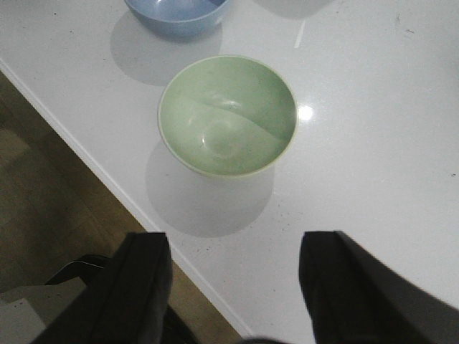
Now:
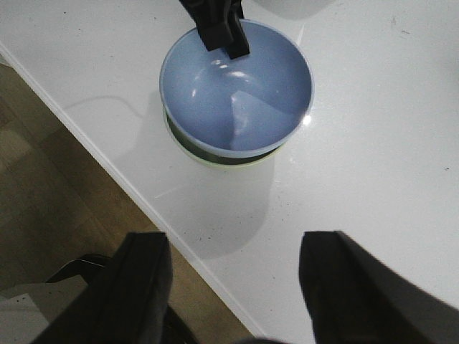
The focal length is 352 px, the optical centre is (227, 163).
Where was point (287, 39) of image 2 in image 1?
moved
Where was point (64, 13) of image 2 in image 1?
[56, 14]
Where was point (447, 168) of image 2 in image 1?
[453, 174]
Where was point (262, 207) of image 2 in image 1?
[261, 216]
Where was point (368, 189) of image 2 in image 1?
[372, 197]
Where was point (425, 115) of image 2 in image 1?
[430, 118]
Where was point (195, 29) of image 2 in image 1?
moved
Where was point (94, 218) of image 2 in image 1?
[93, 219]
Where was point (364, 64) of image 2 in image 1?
[367, 65]
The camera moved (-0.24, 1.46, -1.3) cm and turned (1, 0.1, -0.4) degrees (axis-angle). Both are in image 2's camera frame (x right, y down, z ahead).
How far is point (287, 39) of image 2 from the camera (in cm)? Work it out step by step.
In image 1: it moved, so can't triangulate
Estimated depth ≈ 32.7 cm
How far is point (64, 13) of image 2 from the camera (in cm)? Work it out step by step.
In image 1: (56, 14)
Lens distortion: small
With the camera's turn undone = (56, 14) rotated by (-1, -0.1, 0.4) degrees = (57, 20)
Parallax in x = 57 - 64 = -7 px, too small to triangulate
Estimated depth ≈ 46.6 cm
